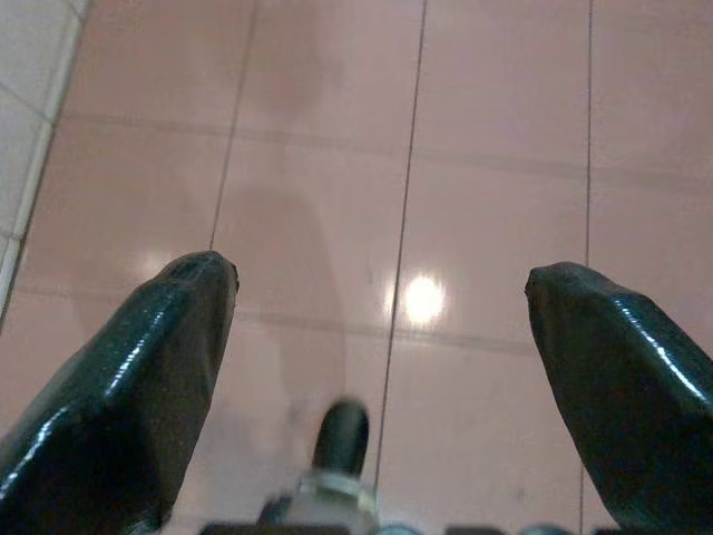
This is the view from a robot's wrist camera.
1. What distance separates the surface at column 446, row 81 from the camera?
About 30 inches
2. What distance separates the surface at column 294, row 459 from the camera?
About 25 inches
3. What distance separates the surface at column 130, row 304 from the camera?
About 3 inches
